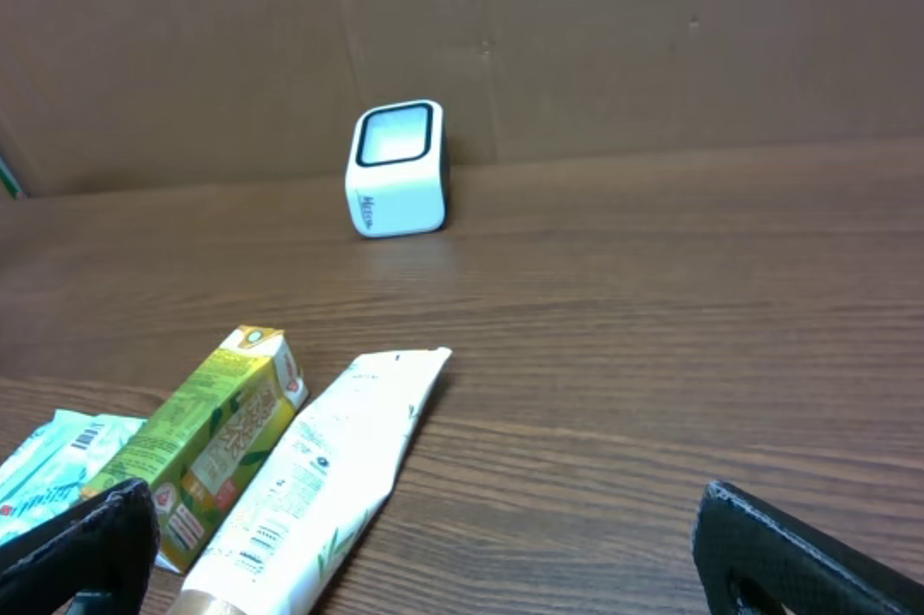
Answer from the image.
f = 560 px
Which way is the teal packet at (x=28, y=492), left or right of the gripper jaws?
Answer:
left
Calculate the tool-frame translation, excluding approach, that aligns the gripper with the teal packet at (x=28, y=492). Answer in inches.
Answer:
left by 9.0 in / down by 6.2 in
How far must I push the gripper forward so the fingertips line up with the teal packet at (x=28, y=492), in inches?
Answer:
6.8 in
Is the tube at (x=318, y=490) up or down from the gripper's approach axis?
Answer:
down
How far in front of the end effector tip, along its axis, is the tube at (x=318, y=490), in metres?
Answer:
0.138 m
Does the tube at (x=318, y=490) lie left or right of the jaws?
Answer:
left
